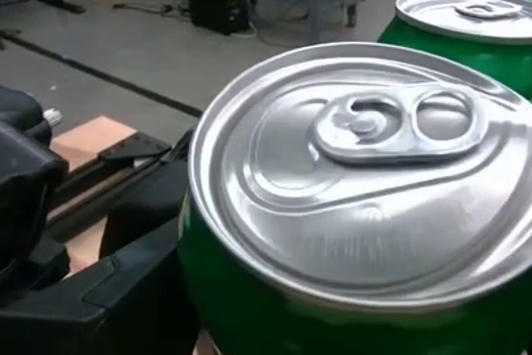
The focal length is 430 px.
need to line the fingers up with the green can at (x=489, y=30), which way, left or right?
Right.

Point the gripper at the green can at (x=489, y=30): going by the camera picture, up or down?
Up.

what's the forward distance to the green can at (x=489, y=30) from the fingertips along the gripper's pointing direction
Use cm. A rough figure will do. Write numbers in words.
Three centimetres.

